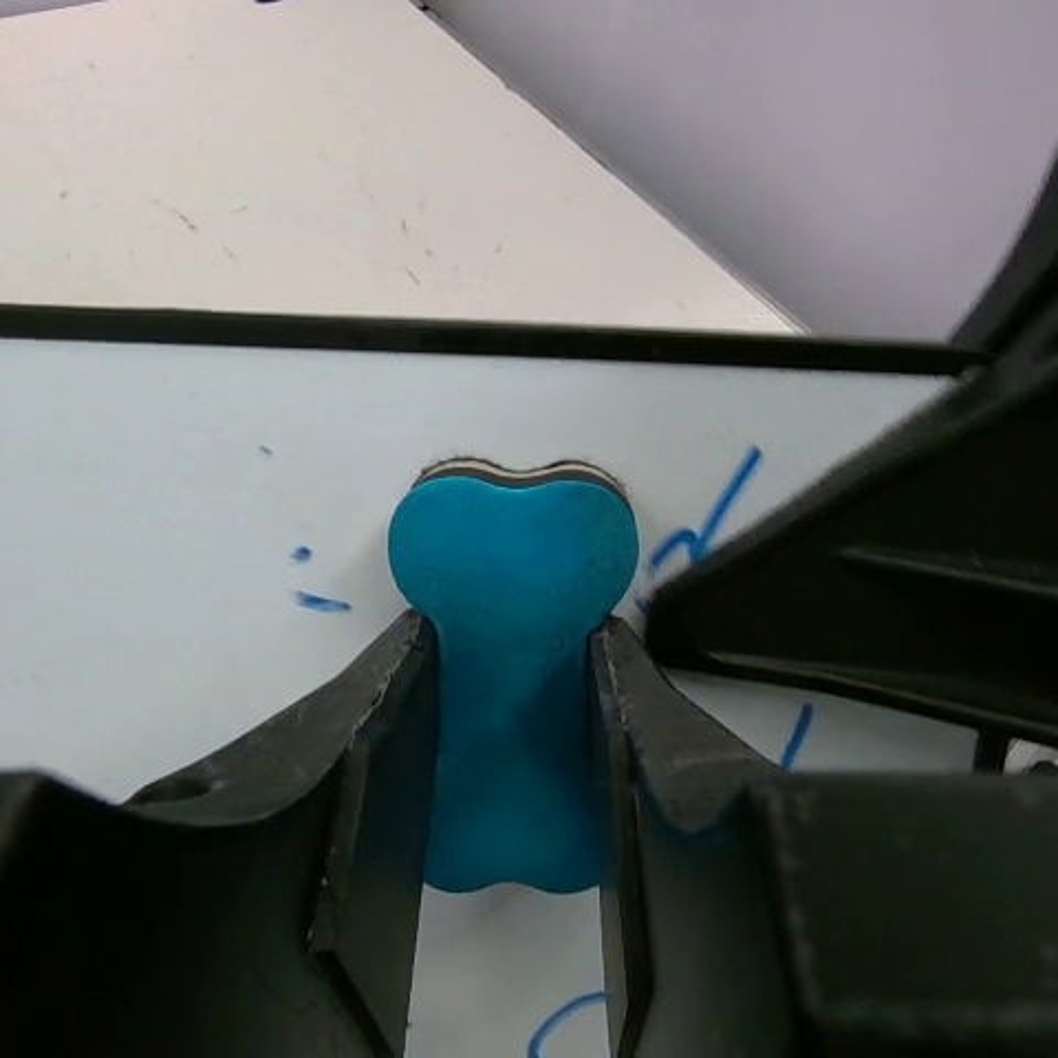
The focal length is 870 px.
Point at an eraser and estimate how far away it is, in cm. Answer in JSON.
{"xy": [510, 662], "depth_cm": 13.5}
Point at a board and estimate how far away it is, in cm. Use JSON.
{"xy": [102, 508], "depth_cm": 14.8}
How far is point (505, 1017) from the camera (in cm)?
18.2
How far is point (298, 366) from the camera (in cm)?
14.2
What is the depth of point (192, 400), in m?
0.143
